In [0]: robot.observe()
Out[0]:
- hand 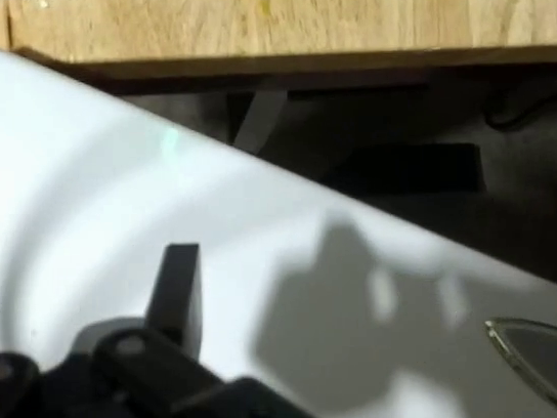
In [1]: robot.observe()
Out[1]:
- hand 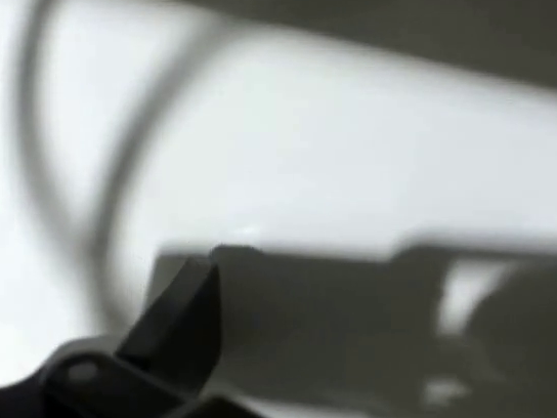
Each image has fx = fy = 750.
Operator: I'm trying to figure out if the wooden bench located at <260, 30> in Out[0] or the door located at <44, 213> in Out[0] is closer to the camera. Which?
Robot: I'd say the door.
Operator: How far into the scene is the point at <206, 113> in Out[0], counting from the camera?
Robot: About 116.8cm from the camera.
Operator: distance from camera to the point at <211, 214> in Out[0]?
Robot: Approximately 27.5cm.
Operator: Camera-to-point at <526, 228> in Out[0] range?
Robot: It's 122.1cm away.
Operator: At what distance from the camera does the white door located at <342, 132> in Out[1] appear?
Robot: About 14.3cm from the camera.
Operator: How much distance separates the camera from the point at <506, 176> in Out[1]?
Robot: Its depth is about 14.1cm.
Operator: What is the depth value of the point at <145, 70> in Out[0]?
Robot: Roughly 36.7cm from the viewpoint.
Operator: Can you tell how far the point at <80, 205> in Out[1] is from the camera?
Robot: I'd estimate 15.5cm.
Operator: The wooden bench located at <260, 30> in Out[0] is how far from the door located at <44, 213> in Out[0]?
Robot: Around 15.5cm.
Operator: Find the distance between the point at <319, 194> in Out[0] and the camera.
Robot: It's 29.1cm away.
